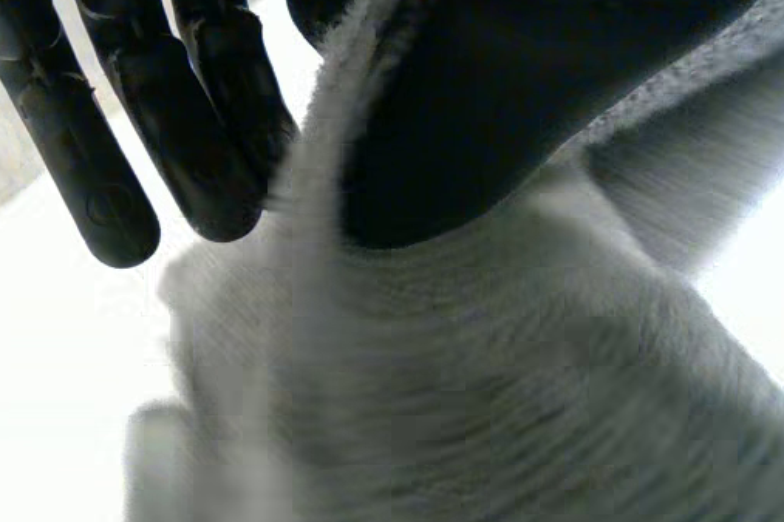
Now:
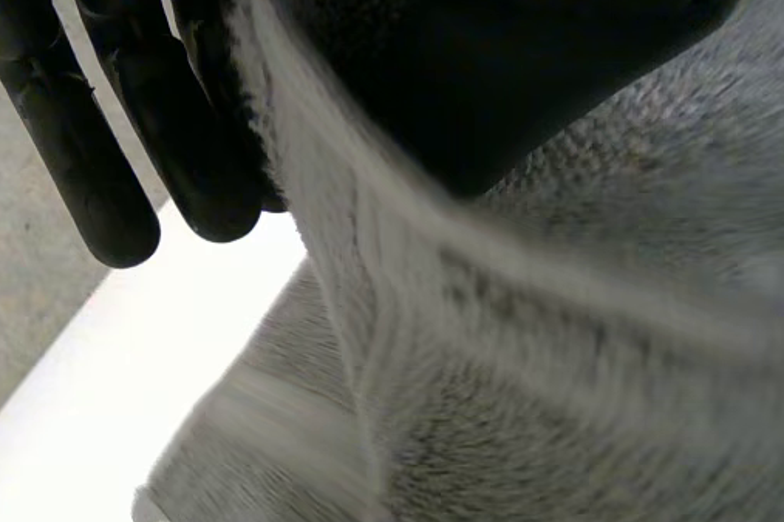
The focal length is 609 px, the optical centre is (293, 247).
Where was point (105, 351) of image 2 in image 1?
[16, 255]
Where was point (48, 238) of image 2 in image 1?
out of view
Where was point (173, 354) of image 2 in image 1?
[75, 275]
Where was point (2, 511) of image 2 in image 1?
out of view
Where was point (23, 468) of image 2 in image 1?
out of view
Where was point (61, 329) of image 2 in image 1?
out of view
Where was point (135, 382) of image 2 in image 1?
[30, 296]
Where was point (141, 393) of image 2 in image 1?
[32, 309]
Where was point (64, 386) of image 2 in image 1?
out of view
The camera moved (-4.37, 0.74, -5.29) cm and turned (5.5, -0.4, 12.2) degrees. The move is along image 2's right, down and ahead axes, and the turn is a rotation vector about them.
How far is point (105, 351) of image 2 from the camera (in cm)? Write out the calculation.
In image 1: (16, 255)
Lens distortion: small
Corrected for the turn = (16, 255) rotated by (-5.5, 0.4, -12.2) degrees = (32, 372)
Shift in x = 32 - 105 = -73 px
Pixels from centre = 32 - 293 = -261 px
Depth = (focal length × move right - pixels from centre × move ahead) / shift = (609 × (-4.37) - (-261) × (-5.29)) / (-73) = (-2661.33 - 1380.69) / (-73) = -4042.02 / (-73) = 55.4 cm
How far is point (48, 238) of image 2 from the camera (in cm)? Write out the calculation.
In image 1: out of view, so can't triangulate
Depth by eye ≈ 65.1 cm
